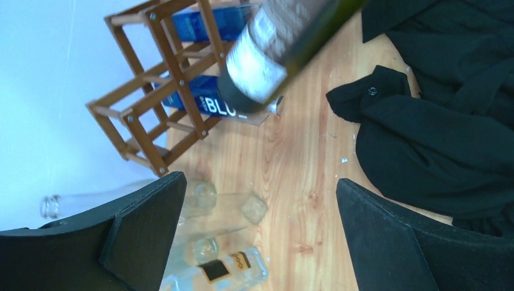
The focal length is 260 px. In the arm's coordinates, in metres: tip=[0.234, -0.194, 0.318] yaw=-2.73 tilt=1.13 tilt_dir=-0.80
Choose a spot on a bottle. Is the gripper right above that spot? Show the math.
Bottle: pixel (234, 273)
Spot straight below the gripper: (382, 184)
Gap right in the image ≈ -0.211 m
Gap up in the image ≈ -0.148 m
Image right, in the arm's axes = (cos(yaw), sin(yaw)) = (cos(-2.73), sin(-2.73)) = (-0.916, -0.400)
Image up, in the arm's axes = (-sin(yaw), cos(yaw)) = (0.400, -0.916)
Move = gap right × image right + gap up × image up = -0.211 × (-0.916, -0.400) + (-0.148) × (0.400, -0.916) = (0.134, 0.220) m
Goal = tip + move = (0.234, -0.194) + (0.134, 0.220) = (0.368, 0.026) m
Length of the move = √(0.134² + 0.220²) = 0.258 m
Lined up (within 0.02 m)? 0.258 ≥ 0.02, so no
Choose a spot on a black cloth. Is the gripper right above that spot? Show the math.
Black cloth: pixel (434, 145)
Spot straight below the gripper: (382, 184)
Gap right in the image ≈ 0.071 m
Gap up in the image ≈ 0.048 m
Image right, in the arm's axes = (cos(yaw), sin(yaw)) = (cos(-2.73), sin(-2.73)) = (-0.916, -0.400)
Image up, in the arm's axes = (-sin(yaw), cos(yaw)) = (0.400, -0.916)
Move = gap right × image right + gap up × image up = 0.071 × (-0.916, -0.400) + 0.048 × (0.400, -0.916) = (-0.046, -0.072) m
Goal = tip + move = (0.234, -0.194) + (-0.046, -0.072) = (0.188, -0.266) m
Length of the move = √((-0.046)² + (-0.072)²) = 0.085 m
Lined up (within 0.02 m)? 0.085 ≥ 0.02, so no
